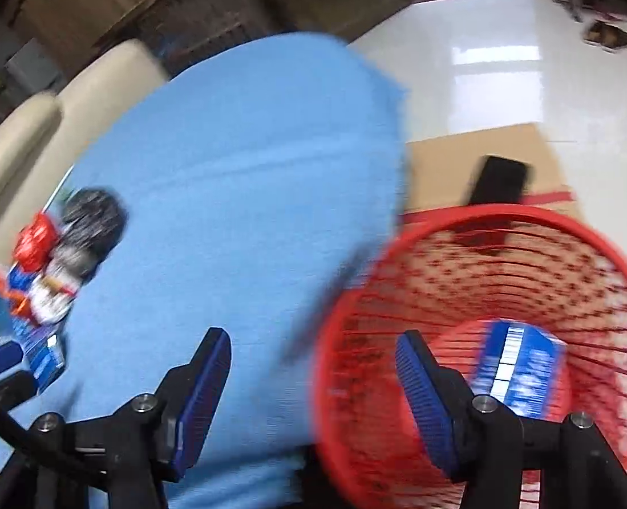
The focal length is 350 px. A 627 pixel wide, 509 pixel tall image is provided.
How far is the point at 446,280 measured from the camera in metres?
0.292

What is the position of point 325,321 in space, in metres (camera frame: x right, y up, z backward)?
(0.008, -0.044, -0.231)

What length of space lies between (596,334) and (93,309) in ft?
1.544

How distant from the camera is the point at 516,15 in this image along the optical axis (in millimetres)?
1354

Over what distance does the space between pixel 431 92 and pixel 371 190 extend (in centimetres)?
127.0

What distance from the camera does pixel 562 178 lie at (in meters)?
0.358

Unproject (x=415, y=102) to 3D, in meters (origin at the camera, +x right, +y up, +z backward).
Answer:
(0.409, 0.603, -1.269)

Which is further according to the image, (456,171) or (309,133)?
(456,171)

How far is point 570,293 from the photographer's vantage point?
0.230 m

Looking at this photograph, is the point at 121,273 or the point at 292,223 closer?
the point at 292,223

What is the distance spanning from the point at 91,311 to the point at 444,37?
1.894 meters

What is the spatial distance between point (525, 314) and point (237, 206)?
28.4 cm

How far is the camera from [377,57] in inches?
63.20

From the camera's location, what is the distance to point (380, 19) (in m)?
1.871

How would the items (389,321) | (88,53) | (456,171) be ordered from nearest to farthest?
(389,321) → (456,171) → (88,53)

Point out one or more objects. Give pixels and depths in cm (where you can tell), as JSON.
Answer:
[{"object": "black phone", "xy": [500, 179], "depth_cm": 39.0}, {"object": "blue carton", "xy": [520, 364], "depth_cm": 24.5}, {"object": "red mesh basket", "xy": [617, 324]}]

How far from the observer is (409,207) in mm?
432

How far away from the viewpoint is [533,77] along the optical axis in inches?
41.72
